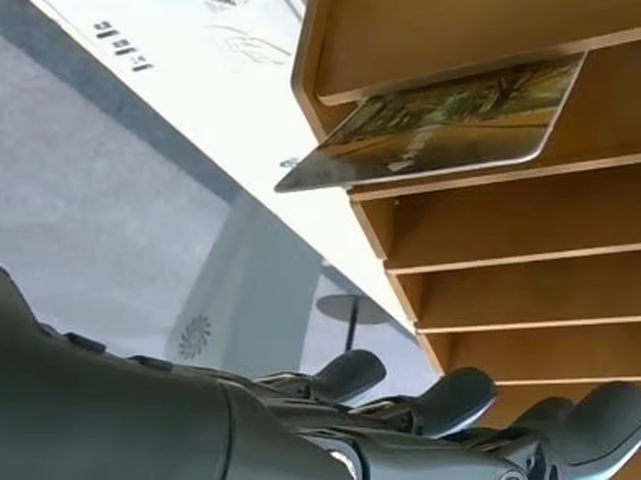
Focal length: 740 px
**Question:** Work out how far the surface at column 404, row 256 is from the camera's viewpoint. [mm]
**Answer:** I'd say 224 mm.

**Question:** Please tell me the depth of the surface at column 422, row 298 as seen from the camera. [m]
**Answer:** It's roughly 0.243 m from the lens.

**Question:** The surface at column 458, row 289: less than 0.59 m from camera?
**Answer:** Yep

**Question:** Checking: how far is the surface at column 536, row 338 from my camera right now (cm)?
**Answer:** It's roughly 24.9 cm from the lens.

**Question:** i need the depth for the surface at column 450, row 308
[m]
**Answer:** Its depth is about 0.237 m.

